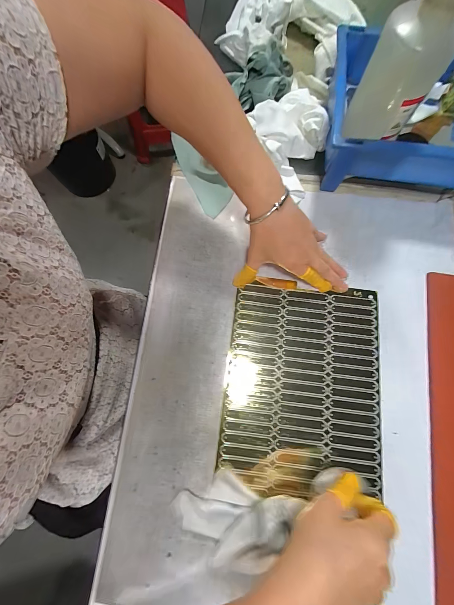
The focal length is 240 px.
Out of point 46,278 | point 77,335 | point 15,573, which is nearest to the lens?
point 46,278

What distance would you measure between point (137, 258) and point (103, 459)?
89.7 cm

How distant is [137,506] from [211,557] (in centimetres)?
9.4

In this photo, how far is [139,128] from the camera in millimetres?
1170

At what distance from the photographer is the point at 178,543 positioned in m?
0.265

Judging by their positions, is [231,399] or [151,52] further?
[231,399]

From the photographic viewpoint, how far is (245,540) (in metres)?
0.242

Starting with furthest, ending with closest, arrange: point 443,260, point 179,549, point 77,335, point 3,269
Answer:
1. point 443,260
2. point 179,549
3. point 77,335
4. point 3,269

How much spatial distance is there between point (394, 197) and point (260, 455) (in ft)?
1.361

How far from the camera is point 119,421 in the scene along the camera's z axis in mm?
380

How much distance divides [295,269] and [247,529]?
0.283 metres

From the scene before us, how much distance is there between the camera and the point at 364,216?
36.5 cm

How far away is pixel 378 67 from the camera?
255 mm

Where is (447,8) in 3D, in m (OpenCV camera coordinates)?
(0.186, -0.249, 0.206)

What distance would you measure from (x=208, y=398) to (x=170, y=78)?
33.8cm

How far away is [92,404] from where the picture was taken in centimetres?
32.2

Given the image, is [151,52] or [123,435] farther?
[123,435]

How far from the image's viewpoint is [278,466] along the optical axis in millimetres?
283

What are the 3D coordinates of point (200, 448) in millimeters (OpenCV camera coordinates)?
(-31, 173, 288)

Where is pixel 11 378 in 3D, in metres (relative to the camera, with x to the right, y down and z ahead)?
(-0.157, 0.056, 0.177)

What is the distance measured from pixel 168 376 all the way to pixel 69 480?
0.205m

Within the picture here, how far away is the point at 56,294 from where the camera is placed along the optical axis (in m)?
0.185

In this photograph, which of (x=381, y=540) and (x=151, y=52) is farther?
(x=151, y=52)
